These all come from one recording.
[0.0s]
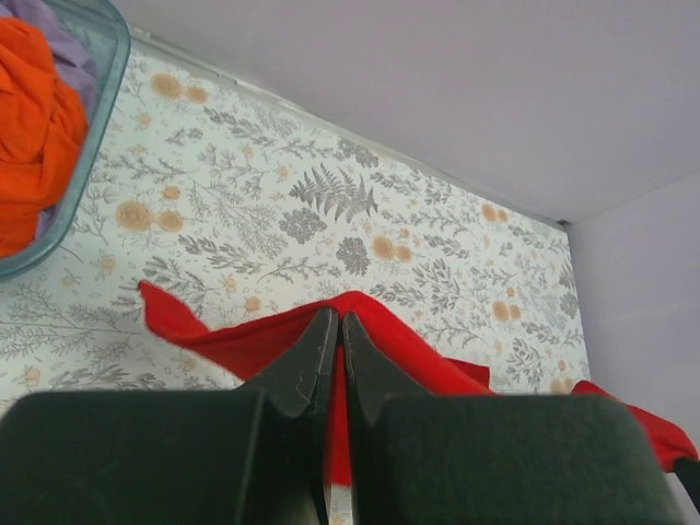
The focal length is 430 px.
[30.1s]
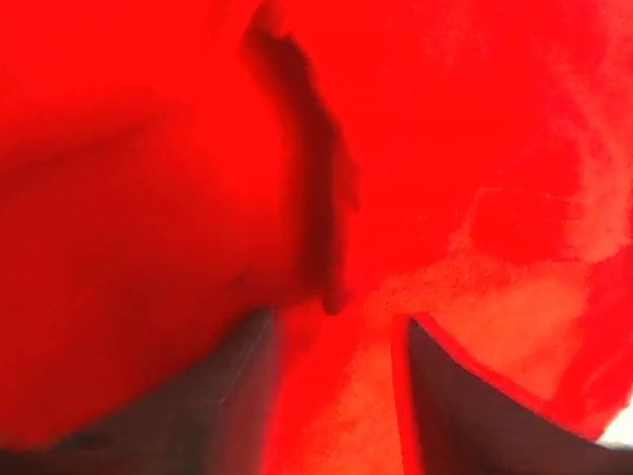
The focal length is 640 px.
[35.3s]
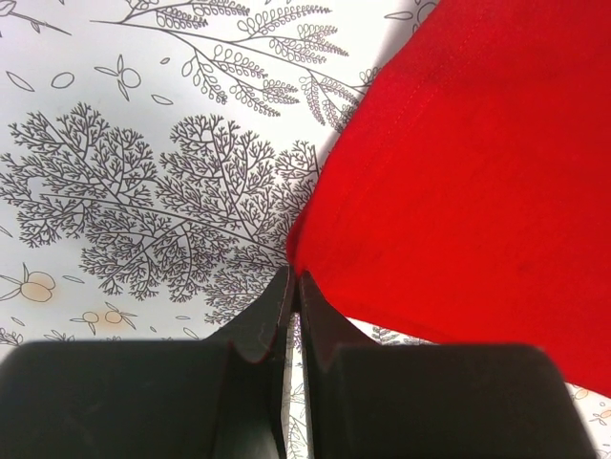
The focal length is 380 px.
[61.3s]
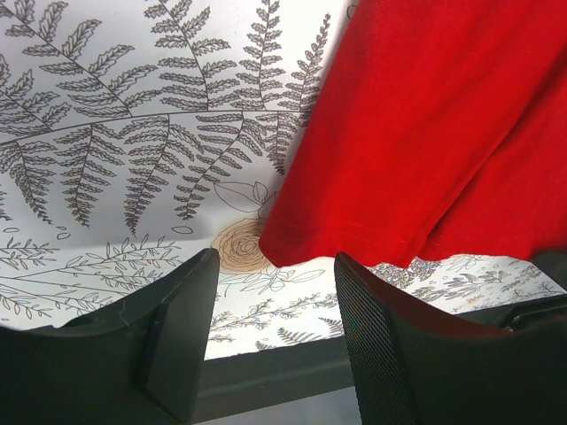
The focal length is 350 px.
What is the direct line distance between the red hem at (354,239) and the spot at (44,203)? 0.134 m
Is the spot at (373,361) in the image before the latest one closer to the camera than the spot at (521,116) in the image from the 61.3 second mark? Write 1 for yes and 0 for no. 1
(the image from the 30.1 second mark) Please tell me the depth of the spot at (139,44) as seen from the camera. 0.098 m
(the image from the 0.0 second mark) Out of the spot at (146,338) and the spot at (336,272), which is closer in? the spot at (146,338)
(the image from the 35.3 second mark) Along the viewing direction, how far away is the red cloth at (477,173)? 0.147 m
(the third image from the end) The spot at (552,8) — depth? 0.152 m
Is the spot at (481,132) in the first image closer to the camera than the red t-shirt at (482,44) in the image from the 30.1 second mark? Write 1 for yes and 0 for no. 0
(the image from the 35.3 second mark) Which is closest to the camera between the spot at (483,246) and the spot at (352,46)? the spot at (352,46)
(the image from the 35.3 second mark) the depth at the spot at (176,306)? 0.159 m
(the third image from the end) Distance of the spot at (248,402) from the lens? 0.099 m
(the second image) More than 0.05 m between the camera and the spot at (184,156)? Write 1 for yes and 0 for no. 1
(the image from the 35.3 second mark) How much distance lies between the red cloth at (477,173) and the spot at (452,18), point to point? 0.058 m
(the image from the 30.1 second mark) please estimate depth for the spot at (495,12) 0.142 m
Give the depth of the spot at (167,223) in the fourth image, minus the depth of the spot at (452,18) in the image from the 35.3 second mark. 0.031 m
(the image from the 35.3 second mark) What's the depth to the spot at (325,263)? 0.157 m
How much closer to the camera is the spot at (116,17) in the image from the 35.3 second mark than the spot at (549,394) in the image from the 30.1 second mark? 0.152 m
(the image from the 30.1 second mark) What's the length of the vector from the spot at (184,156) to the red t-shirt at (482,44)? 0.074 m
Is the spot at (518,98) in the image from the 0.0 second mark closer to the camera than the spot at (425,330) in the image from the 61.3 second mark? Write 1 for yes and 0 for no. 0
